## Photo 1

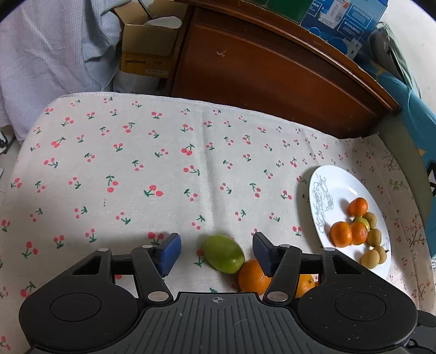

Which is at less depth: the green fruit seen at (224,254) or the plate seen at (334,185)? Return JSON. {"result": "green fruit"}
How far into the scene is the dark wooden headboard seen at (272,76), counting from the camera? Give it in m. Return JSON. {"result_m": 0.302}
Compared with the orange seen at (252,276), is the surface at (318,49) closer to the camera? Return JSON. {"result": false}
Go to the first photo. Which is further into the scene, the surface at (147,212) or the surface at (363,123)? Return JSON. {"result": "surface at (363,123)"}
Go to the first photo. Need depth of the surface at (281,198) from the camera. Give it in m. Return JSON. {"result_m": 0.234}
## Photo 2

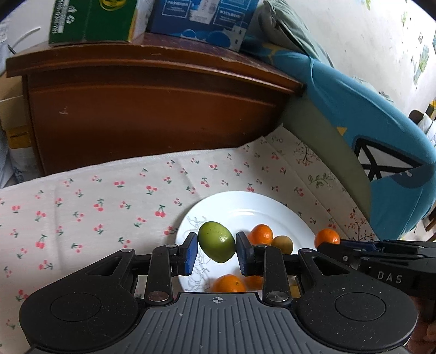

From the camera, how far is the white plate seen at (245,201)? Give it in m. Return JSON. {"result_m": 0.286}
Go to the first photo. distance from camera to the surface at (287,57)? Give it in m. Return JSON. {"result_m": 0.268}
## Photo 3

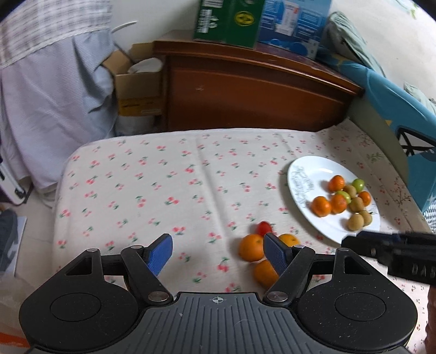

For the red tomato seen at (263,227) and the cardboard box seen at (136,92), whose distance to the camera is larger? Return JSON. {"result": "cardboard box"}
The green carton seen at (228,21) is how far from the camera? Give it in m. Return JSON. {"result_m": 0.266}
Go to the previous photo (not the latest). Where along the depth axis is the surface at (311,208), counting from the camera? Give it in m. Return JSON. {"result_m": 0.312}
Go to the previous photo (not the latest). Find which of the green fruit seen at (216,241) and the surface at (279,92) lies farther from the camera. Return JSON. {"result": "surface at (279,92)"}
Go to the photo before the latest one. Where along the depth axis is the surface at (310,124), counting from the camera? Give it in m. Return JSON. {"result_m": 0.331}
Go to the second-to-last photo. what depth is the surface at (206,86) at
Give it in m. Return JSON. {"result_m": 0.280}
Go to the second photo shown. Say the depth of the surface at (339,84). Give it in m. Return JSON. {"result_m": 0.261}
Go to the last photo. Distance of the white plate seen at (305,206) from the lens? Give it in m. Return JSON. {"result_m": 0.284}
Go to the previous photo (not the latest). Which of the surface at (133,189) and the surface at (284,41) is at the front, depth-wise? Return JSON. {"result": "surface at (133,189)"}
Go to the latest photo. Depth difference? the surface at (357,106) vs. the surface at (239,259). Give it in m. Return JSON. {"result_m": 0.182}
